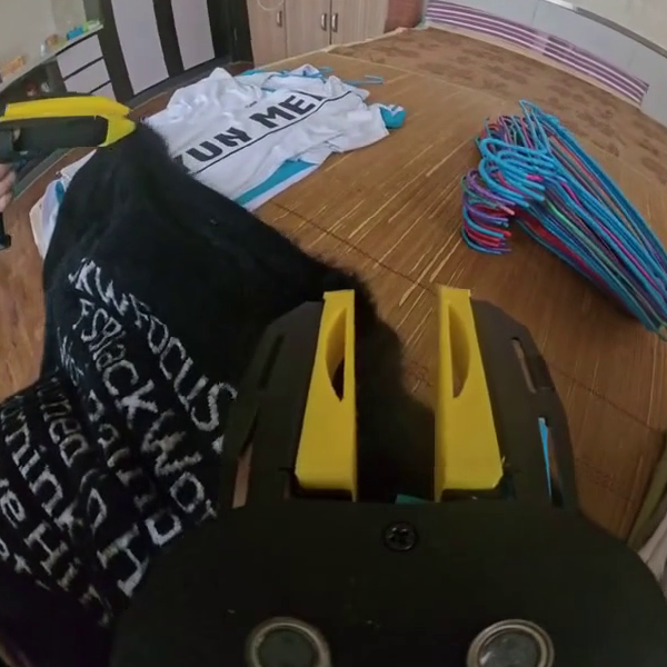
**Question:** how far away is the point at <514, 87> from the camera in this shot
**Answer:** Roughly 765 mm.

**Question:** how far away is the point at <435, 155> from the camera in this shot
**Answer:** Roughly 524 mm.

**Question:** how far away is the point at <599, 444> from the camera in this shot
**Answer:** Roughly 273 mm.

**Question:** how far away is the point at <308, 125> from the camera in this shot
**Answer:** Roughly 556 mm.

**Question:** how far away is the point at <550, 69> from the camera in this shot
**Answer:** Roughly 956 mm.

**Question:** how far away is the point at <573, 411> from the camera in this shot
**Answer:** Roughly 294 mm.

